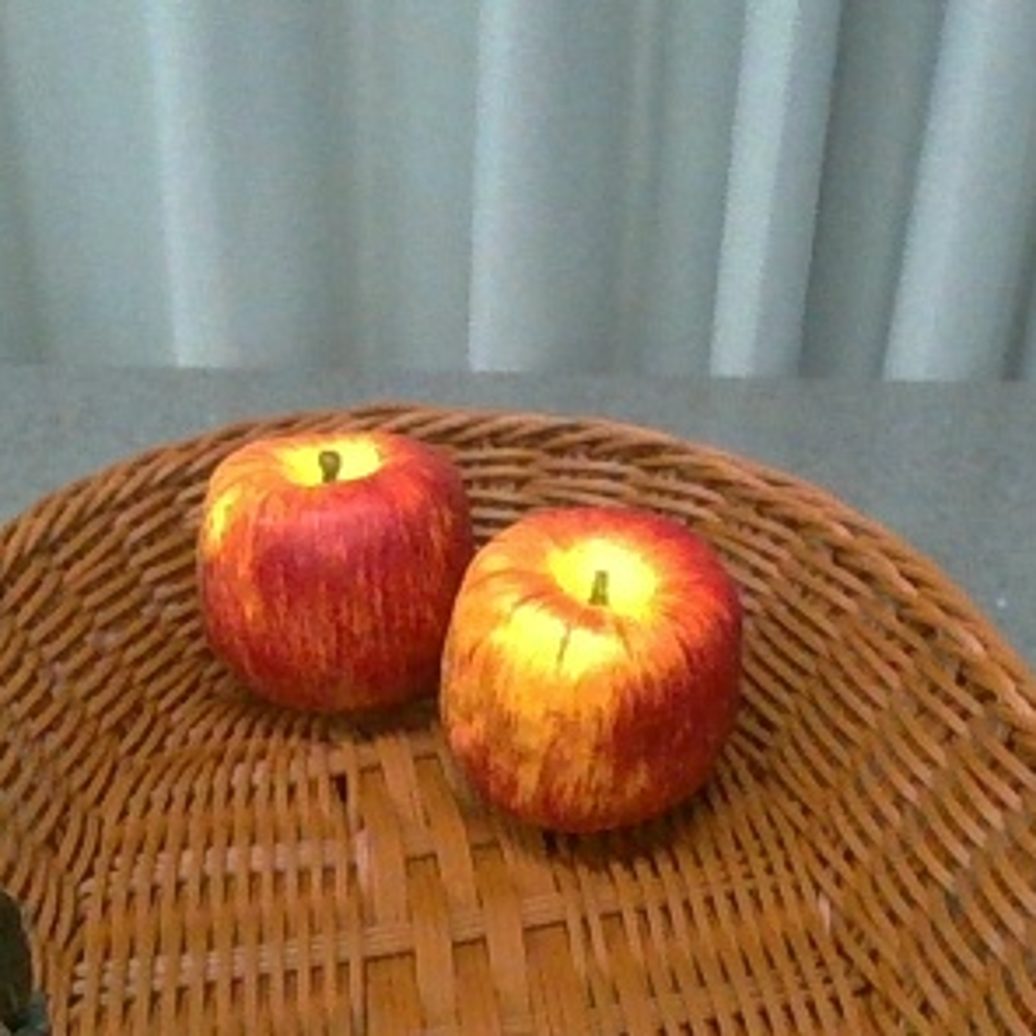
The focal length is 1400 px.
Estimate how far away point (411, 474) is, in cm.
33.4
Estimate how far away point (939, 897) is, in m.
0.279
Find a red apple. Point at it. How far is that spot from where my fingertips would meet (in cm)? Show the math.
Where the fingertips would meet: at (587, 907), depth ≈ 10.2 cm
Red apple: at (593, 652), depth ≈ 28.7 cm
Ahead = object depth - fingertip depth = 28.7 - 10.2 = 18.5 cm
Right of the fingertips ≈ 1.7 cm
Down from the fingertips ≈ -1.3 cm
Straight-line distance = √(ahead² + right² + down²) = √(18.5² + 1.7² + (-1.3)²) = 18.6 cm
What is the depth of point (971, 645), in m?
0.296
